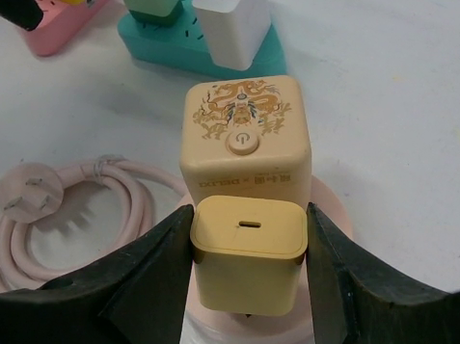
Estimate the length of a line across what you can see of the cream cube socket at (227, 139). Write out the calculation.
Real span ~ 5.6 cm
Endpoints: (182, 137), (309, 143)
Span in the image = sqrt((309 - 182)**2 + (143 - 137)**2) = 127 px
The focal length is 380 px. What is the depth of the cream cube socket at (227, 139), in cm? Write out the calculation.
Distance from the camera = focal length * real span / span in the image = 380 * 5.6 / 127 = 16.8 cm
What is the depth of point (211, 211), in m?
0.141
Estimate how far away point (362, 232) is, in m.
0.228
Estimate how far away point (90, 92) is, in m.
0.321
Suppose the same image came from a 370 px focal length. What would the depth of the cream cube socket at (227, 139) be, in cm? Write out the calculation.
Distance from the camera = focal length * real span / span in the image = 370 * 5.6 / 127 = 16.3 cm
